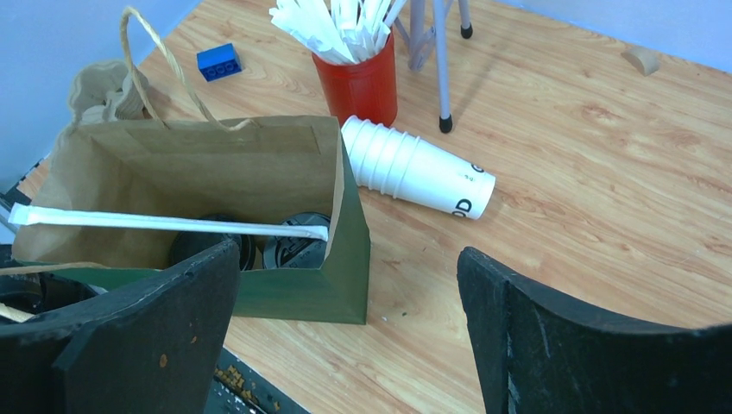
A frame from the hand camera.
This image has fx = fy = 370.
the straw at (173, 222) lateral offset from jaws (millimetres; use signs: + is left) ... +150
the straw at (173, 222) along-axis distance ahead of gripper (millimetres) ... 100
